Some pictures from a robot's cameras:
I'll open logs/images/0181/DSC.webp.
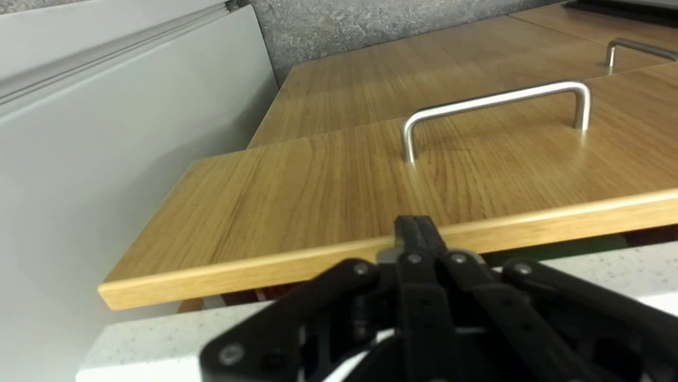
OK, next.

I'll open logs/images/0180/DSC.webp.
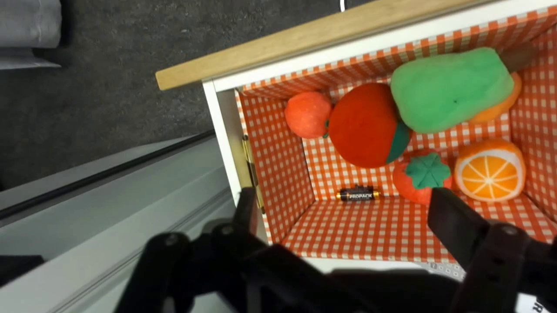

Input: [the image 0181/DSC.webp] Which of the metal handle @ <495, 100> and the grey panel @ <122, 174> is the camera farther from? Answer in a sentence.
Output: Of the metal handle @ <495, 100> and the grey panel @ <122, 174>, the one farther from the camera is the grey panel.
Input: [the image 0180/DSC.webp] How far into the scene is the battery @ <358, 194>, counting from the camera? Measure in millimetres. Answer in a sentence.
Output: The picture puts the battery @ <358, 194> at a depth of 379 mm.
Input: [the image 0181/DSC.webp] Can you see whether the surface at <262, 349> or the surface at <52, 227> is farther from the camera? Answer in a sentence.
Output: Of the surface at <262, 349> and the surface at <52, 227>, the camera is farther from the surface at <52, 227>.
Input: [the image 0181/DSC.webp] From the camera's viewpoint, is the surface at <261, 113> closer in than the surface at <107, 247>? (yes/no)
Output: No
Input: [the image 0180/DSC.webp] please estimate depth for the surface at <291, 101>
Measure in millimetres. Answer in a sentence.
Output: The surface at <291, 101> appears at a camera distance of 344 mm.
